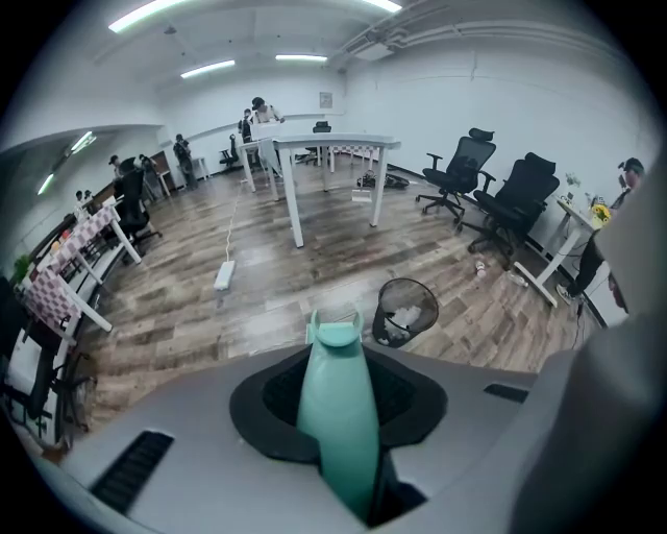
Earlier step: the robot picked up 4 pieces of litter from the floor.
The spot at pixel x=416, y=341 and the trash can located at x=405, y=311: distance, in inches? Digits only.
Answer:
6.8
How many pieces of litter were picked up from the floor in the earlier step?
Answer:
The robot picked up 4 pieces of litter.
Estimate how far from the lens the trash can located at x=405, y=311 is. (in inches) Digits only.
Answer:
26.9
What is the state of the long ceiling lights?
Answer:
Switched on
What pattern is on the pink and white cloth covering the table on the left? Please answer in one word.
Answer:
Checkered
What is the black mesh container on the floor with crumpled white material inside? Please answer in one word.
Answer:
Bin
